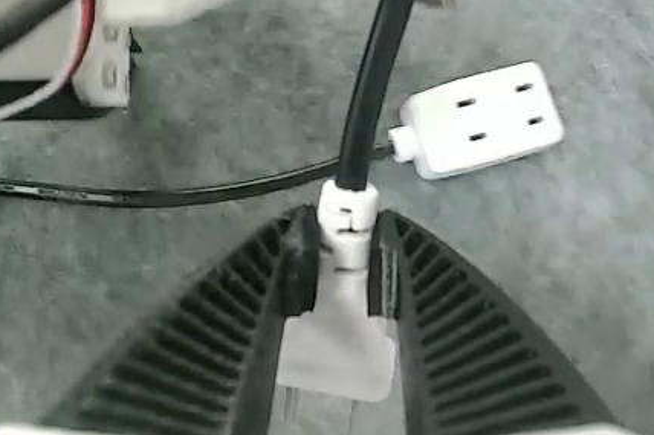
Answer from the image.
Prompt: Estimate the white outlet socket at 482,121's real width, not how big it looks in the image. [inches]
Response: Approx. 1.2 inches.

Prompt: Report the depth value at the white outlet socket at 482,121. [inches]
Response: Approx. 9.0 inches.

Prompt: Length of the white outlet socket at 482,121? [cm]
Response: Approx. 5.7 centimetres.

